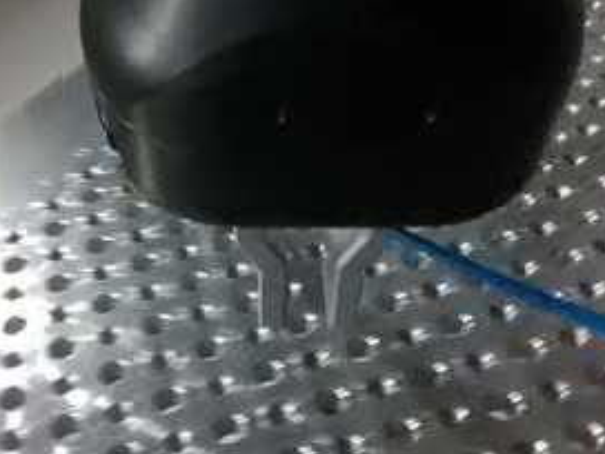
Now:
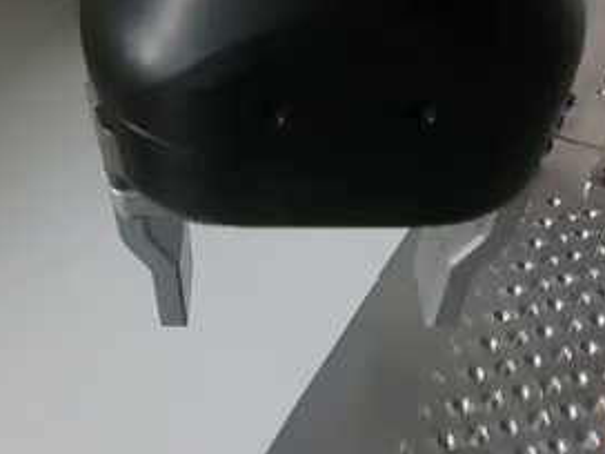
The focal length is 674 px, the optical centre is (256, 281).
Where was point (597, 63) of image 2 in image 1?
out of view
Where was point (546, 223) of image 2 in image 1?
out of view
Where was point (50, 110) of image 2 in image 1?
out of view
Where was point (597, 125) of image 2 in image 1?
out of view
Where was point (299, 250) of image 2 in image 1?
out of view
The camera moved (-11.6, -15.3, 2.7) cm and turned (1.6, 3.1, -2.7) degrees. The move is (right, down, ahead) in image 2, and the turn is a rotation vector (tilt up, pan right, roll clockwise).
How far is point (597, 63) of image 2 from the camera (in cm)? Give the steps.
Match in image 1: out of view, so can't triangulate
Depth ~ 50.3 cm
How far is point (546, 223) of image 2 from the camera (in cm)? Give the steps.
Match in image 1: out of view, so can't triangulate
Depth ~ 37.9 cm
